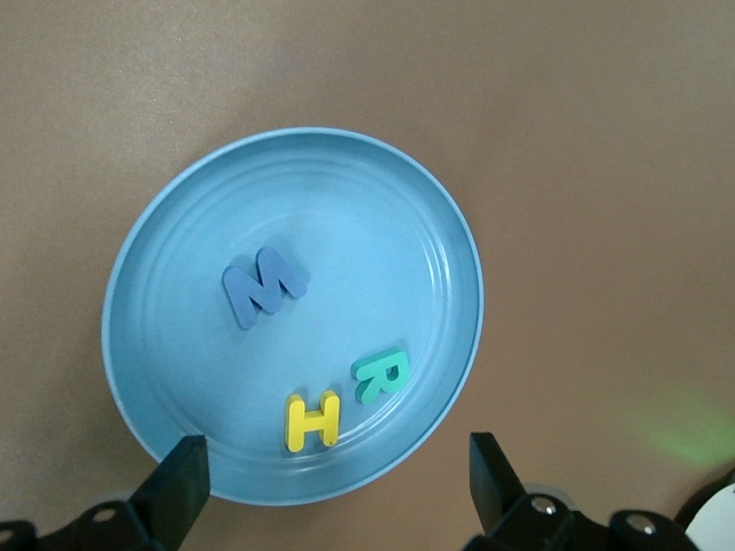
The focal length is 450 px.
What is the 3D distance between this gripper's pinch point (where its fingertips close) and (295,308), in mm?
95

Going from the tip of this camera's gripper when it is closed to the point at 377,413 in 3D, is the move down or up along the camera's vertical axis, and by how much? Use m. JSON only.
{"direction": "down", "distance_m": 0.024}

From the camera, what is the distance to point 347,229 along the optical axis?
246 mm

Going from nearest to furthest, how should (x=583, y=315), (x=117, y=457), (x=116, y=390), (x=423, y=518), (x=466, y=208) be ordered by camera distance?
(x=116, y=390)
(x=117, y=457)
(x=466, y=208)
(x=423, y=518)
(x=583, y=315)

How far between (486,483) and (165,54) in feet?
0.71

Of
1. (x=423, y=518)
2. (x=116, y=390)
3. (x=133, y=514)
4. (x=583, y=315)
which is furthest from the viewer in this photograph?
(x=583, y=315)

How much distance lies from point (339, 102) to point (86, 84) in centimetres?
11.6

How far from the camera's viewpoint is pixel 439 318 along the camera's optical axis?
0.900ft

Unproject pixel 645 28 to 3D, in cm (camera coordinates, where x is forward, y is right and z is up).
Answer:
(30.6, 19.2, 17.3)

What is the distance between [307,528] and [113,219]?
0.694 feet

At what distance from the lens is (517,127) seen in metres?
0.28

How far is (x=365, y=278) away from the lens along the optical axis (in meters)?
0.26

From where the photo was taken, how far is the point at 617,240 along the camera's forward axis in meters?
0.33

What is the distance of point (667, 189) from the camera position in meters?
0.34

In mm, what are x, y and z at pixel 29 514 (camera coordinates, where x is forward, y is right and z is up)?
(212, -164, -114)

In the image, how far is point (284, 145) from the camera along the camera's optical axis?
0.21 meters

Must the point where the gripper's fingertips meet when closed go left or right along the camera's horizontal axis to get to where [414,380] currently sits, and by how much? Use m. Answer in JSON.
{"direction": "right", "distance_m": 0.038}

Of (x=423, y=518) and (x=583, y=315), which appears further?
(x=583, y=315)

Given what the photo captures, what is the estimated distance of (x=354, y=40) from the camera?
0.23 m

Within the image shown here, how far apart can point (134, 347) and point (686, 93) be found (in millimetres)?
408

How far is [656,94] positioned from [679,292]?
164 mm

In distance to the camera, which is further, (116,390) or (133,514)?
(116,390)

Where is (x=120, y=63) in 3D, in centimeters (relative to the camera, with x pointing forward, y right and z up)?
(19.5, -11.0, 9.5)

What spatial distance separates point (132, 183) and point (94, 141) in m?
0.02

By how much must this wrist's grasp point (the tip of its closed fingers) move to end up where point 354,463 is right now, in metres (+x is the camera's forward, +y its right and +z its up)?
(0.097, 0.002, -0.050)

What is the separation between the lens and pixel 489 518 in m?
0.12

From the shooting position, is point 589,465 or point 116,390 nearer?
point 116,390
